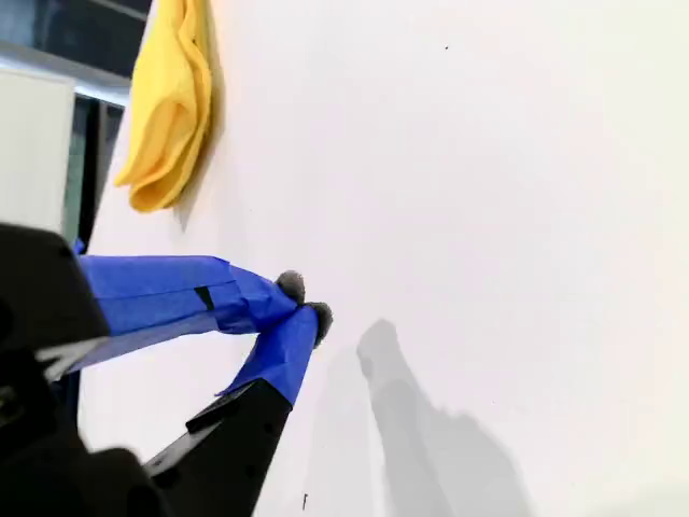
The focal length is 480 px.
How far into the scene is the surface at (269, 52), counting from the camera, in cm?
Close to 24.7 centimetres.

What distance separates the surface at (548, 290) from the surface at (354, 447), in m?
0.082 metres

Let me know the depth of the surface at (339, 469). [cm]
Maybe 16.0 centimetres.

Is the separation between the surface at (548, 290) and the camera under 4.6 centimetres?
No.

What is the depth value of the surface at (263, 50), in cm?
The surface at (263, 50) sits about 25.4 centimetres away.

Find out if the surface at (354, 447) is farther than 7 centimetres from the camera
Yes.

